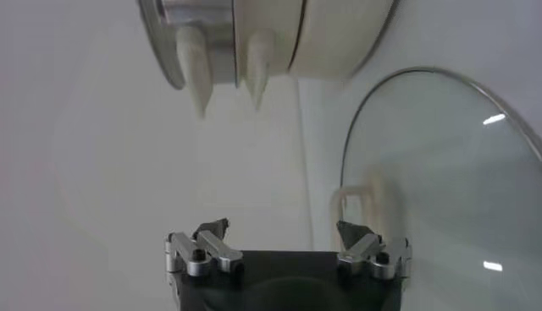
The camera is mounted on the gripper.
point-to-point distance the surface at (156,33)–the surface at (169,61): 3 centimetres.
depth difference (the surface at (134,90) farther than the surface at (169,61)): 32 centimetres.
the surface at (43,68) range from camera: 56 centimetres.
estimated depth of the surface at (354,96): 35 centimetres.
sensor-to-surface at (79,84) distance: 57 centimetres.
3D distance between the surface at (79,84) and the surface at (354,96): 55 centimetres.
